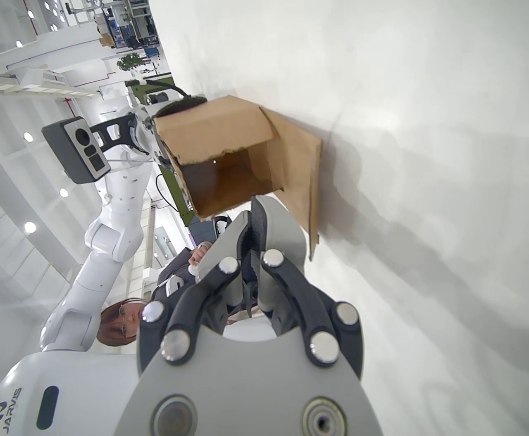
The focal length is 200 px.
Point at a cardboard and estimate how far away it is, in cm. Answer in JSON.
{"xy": [230, 149], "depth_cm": 13.5}
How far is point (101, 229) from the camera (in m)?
0.444
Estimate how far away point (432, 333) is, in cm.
7.9
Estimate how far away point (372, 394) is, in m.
0.162
